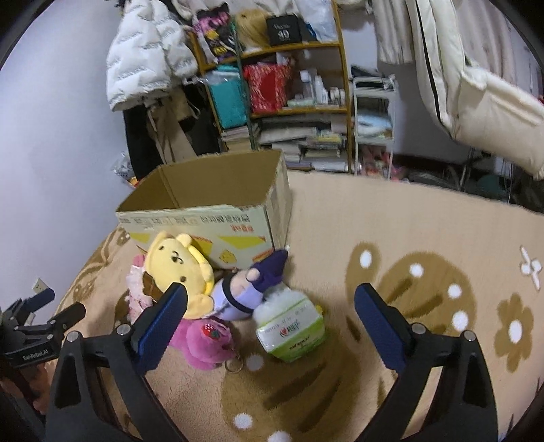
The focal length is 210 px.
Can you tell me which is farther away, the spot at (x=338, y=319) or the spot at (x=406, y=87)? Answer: the spot at (x=406, y=87)
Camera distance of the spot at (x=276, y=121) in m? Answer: 0.999 m
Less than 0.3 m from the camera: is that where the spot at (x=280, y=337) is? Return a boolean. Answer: true
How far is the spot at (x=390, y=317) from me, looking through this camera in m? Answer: 0.072 m
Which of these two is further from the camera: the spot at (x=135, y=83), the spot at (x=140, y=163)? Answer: the spot at (x=140, y=163)
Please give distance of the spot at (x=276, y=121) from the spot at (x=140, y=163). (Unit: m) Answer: 0.766 m
